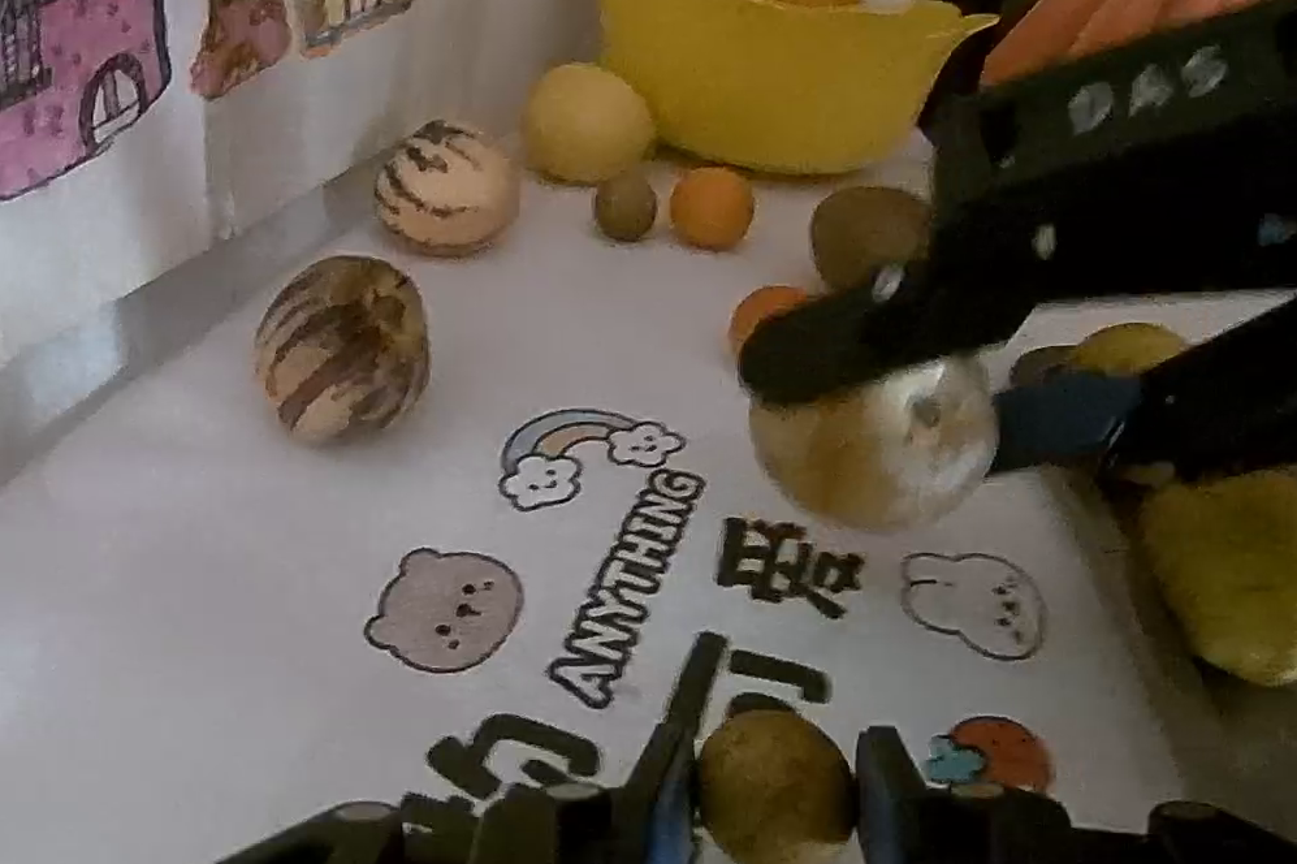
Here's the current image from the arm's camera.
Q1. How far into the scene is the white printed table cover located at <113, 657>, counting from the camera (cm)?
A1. 17.1 cm

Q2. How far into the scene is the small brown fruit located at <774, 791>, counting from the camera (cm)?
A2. 12.4 cm

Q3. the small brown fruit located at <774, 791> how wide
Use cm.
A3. 2.4 cm

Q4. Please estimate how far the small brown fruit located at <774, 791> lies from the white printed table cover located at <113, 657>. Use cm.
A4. 15.0 cm

